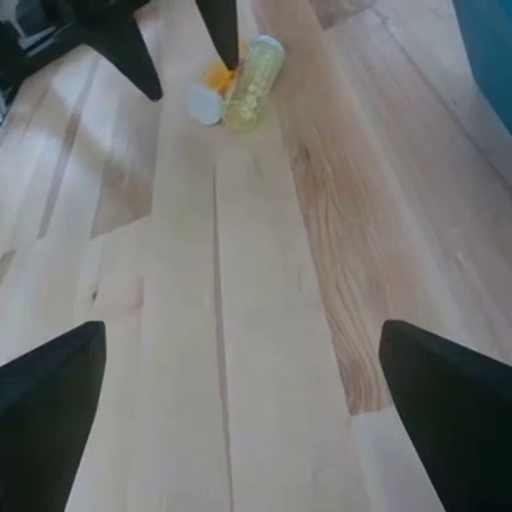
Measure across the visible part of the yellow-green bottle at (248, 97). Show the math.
Physical span ≈ 6.5 cm
Edges: (235, 130), (272, 37)
Span in pixels = √((272 − 235)² + (130 − 37)²) = 100 px
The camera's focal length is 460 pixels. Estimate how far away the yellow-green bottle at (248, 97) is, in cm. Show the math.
Depth = focal length × physical span ÷ span in pixels = 460 × 6.5 ÷ 100 = 29.9 cm
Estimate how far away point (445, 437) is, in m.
0.082
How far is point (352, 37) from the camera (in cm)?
29.0
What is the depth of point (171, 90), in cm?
37.2
